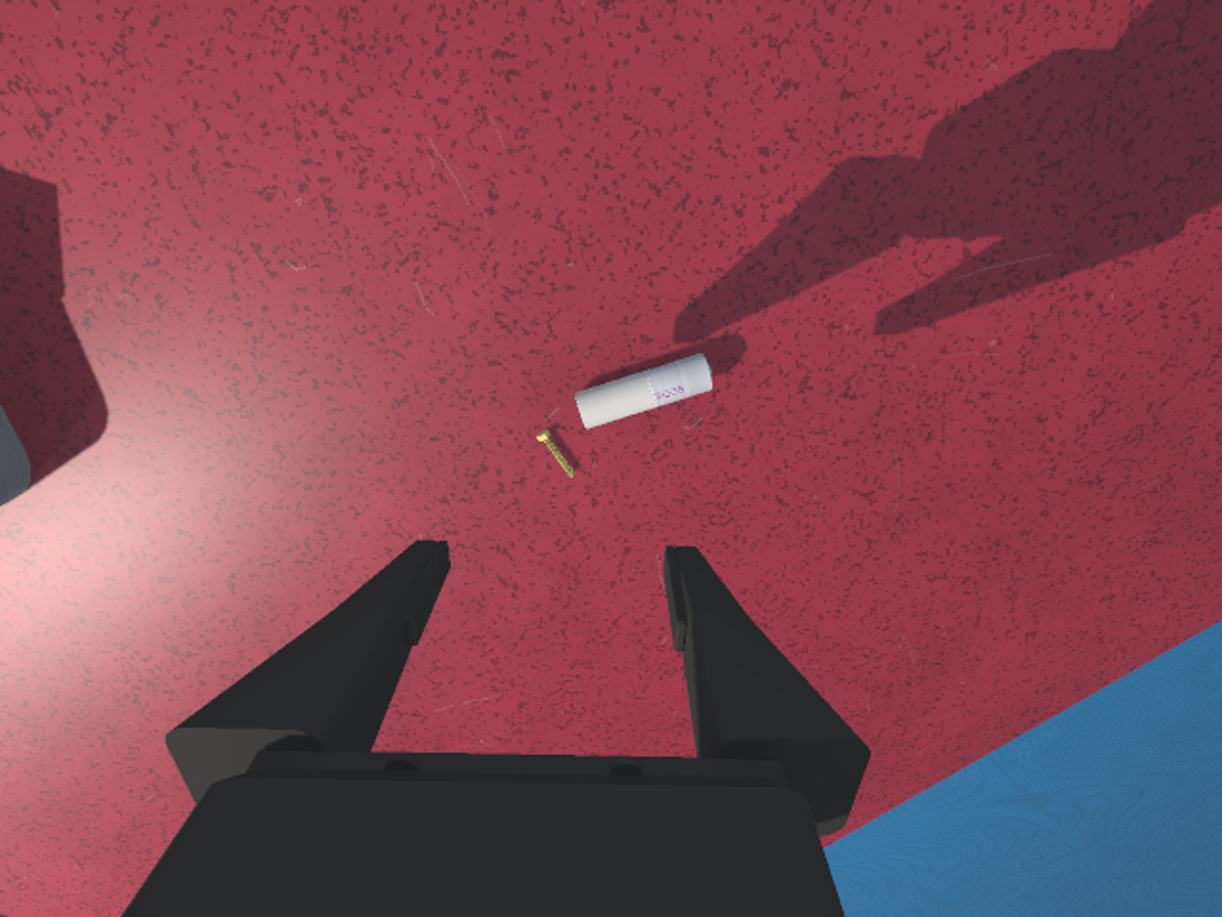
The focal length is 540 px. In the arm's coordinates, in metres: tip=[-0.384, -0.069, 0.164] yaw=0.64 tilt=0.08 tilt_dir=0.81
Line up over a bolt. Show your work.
Bolt: pixel (554, 451)
Where the gripper would land: (558, 445)
Gap right in the image ≈ -0.002 m
Gap up in the image ≈ -0.001 m
Image right, in the arm's axes = (cos(yaw), sin(yaw)) = (cos(0.64), sin(0.64)) = (0.802, 0.597)
Image up, in the arm's axes = (-sin(yaw), cos(yaw)) = (-0.597, 0.802)
Move = gap right × image right + gap up × image up = -0.002 × (0.802, 0.597) + (-0.001) × (-0.597, 0.802) = (-0.001, -0.002) m
New position = tip + move = (-0.384, -0.069) + (-0.001, -0.002) = (-0.385, -0.071) m
Length of the move = √((-0.001)² + (-0.002)²) = 0.002 m
Already lined up (within 0.02 m)? 0.002 < 0.02, so yes
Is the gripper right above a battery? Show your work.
Battery: pixel (644, 390)
Where the gripper would land: (558, 445)
Gap right in the image ≈ 0.031 m
Gap up in the image ≈ 0.028 m
Image right, in the arm's axes = (cos(yaw), sin(yaw)) = (cos(0.64), sin(0.64)) = (0.802, 0.597)
Image up, in the arm's axes = (-sin(yaw), cos(yaw)) = (-0.597, 0.802)
Move = gap right × image right + gap up × image up = 0.031 × (0.802, 0.597) + 0.028 × (-0.597, 0.802) = (0.008, 0.041) m
New position = tip + move = (-0.384, -0.069) + (0.008, 0.041) = (-0.376, -0.028) m
Length of the move = √(0.008² + 0.041²) = 0.042 m
Lined up (within 0.02 m)? 0.042 ≥ 0.02, so no
